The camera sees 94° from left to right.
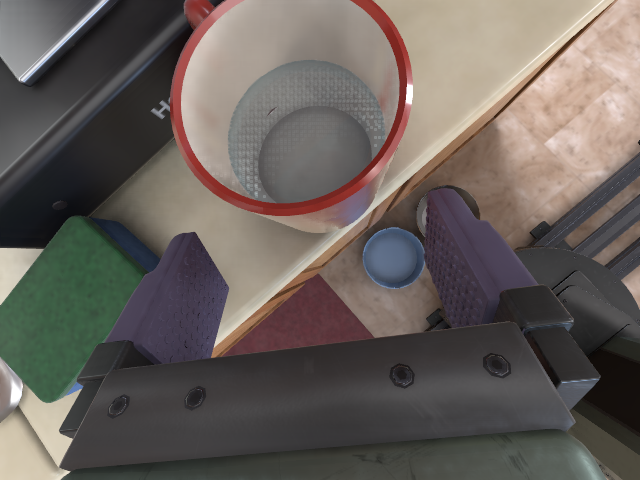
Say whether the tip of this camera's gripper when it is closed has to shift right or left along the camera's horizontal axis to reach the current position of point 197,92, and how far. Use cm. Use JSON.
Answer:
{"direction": "left", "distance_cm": 4.3}

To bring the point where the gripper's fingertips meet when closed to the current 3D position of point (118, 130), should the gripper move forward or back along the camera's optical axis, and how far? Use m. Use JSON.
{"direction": "forward", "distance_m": 0.033}

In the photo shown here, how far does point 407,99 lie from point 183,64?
7.5 centimetres

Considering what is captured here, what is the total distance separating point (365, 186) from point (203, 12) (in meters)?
0.093

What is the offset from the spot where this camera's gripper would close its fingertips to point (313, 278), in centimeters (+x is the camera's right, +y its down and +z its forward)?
(-2.1, 13.5, 92.9)

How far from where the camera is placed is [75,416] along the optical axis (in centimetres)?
7.2

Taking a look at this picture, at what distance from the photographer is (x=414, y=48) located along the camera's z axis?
0.188 m

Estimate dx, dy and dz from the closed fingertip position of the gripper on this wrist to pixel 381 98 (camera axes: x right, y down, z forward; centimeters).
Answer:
(2.7, -6.1, -1.0)

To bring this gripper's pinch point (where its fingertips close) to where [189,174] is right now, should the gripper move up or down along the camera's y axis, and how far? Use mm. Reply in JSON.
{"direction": "up", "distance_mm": 47}

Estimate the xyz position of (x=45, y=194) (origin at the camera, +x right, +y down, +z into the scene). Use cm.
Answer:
(-15.3, -2.5, 16.5)

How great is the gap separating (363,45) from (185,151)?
2.93 inches

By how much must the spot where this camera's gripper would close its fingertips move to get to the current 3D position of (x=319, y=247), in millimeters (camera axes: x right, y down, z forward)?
(2, 2, 58)

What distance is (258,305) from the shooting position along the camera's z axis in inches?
7.91

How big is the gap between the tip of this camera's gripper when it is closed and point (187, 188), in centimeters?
11.7

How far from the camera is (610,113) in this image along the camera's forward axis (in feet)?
3.218

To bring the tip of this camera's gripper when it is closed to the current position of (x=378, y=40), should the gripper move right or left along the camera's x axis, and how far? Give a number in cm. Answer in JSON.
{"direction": "right", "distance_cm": 2.1}

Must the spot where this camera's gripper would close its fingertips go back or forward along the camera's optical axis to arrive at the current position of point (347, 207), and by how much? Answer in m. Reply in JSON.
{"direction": "back", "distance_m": 0.021}

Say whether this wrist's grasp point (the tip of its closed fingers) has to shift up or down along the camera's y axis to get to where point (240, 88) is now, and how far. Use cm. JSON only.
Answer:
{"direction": "up", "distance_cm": 7.0}

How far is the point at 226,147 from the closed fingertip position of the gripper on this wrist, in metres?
0.060

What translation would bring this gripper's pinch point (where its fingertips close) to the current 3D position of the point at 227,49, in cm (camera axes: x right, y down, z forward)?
(-3.3, -7.4, -2.0)
